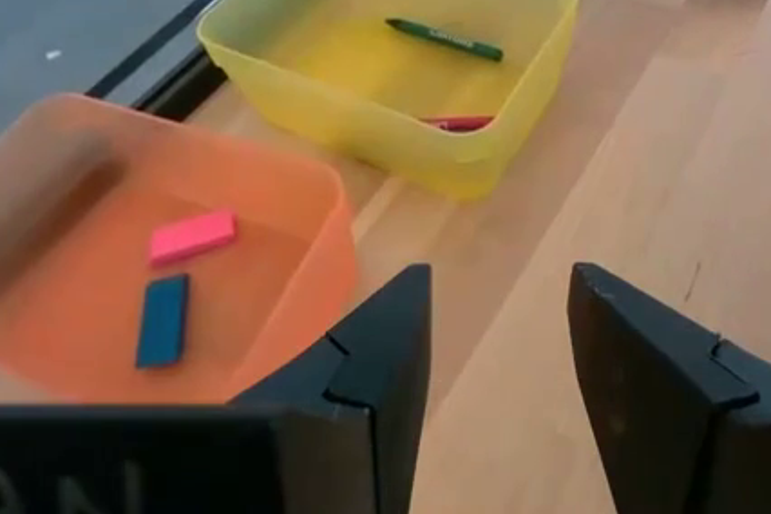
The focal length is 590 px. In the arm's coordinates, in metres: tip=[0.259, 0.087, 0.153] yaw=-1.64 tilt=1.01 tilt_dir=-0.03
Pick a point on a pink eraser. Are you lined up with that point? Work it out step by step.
Pink eraser: pixel (192, 237)
Spot straight below the gripper: (497, 494)
Gap right in the picture ≈ -0.160 m
Gap up in the picture ≈ 0.128 m
Picture right, in the arm's axes = (cos(yaw), sin(yaw)) = (cos(-1.64), sin(-1.64)) = (-0.069, -0.998)
Picture up, in the arm's axes = (-sin(yaw), cos(yaw)) = (0.998, -0.069)
Move = gap right * picture right + gap up * picture up = -0.160 * (-0.069, -0.998) + 0.128 * (0.998, -0.069) = (0.139, 0.151) m
New position = tip + move = (0.259, 0.087) + (0.139, 0.151) = (0.398, 0.238) m
Distance to move = sqrt(0.139^2 + 0.151^2) = 0.205 m
Lined up (within 0.02 m)? 0.205 >= 0.02, so no
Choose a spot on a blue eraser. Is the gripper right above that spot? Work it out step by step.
Blue eraser: pixel (163, 319)
Spot straight below the gripper: (497, 494)
Gap right in the picture ≈ -0.164 m
Gap up in the picture ≈ 0.081 m
Picture right, in the arm's axes = (cos(yaw), sin(yaw)) = (cos(-1.64), sin(-1.64)) = (-0.069, -0.998)
Picture up, in the arm's axes = (-sin(yaw), cos(yaw)) = (0.998, -0.069)
Move = gap right * picture right + gap up * picture up = -0.164 * (-0.069, -0.998) + 0.081 * (0.998, -0.069) = (0.092, 0.158) m
New position = tip + move = (0.259, 0.087) + (0.092, 0.158) = (0.351, 0.245) m
Distance to move = sqrt(0.092^2 + 0.158^2) = 0.183 m
Lined up (within 0.02 m)? 0.183 >= 0.02, so no
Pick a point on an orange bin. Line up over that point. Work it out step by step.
Orange bin: pixel (44, 259)
Spot straight below the gripper: (497, 494)
Gap right in the picture ≈ -0.249 m
Gap up in the picture ≈ 0.122 m
Picture right, in the arm's axes = (cos(yaw), sin(yaw)) = (cos(-1.64), sin(-1.64)) = (-0.069, -0.998)
Picture up, in the arm's axes = (-sin(yaw), cos(yaw)) = (0.998, -0.069)
Move = gap right * picture right + gap up * picture up = -0.249 * (-0.069, -0.998) + 0.122 * (0.998, -0.069) = (0.139, 0.240) m
New position = tip + move = (0.259, 0.087) + (0.139, 0.240) = (0.398, 0.327) m
Distance to move = sqrt(0.139^2 + 0.240^2) = 0.277 m
Already lined up (within 0.02 m)? 0.277 >= 0.02, so no
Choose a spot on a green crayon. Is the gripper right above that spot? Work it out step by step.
Green crayon: pixel (442, 38)
Spot straight below the gripper: (497, 494)
Gap right in the picture ≈ -0.023 m
Gap up in the picture ≈ 0.274 m
Picture right, in the arm's axes = (cos(yaw), sin(yaw)) = (cos(-1.64), sin(-1.64)) = (-0.069, -0.998)
Picture up, in the arm's axes = (-sin(yaw), cos(yaw)) = (0.998, -0.069)
Move = gap right * picture right + gap up * picture up = -0.023 * (-0.069, -0.998) + 0.274 * (0.998, -0.069) = (0.275, 0.004) m
New position = tip + move = (0.259, 0.087) + (0.275, 0.004) = (0.534, 0.091) m
Distance to move = sqrt(0.275^2 + 0.004^2) = 0.275 m
Lined up (within 0.02 m)? 0.275 >= 0.02, so no
